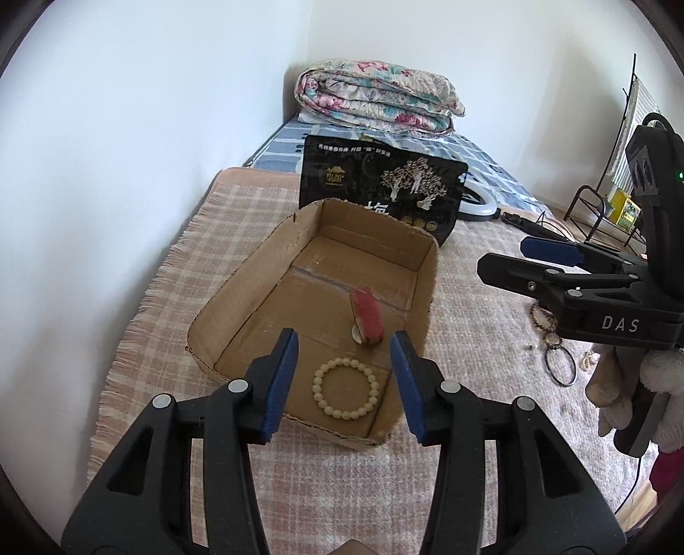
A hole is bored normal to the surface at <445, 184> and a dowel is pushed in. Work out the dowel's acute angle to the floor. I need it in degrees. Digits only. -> 8
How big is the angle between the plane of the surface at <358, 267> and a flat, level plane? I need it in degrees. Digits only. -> 3
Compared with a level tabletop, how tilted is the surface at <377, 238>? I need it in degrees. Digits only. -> 82
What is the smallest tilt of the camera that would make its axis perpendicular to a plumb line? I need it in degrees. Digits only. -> 46
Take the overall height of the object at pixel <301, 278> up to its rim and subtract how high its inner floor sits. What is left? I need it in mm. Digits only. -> 56
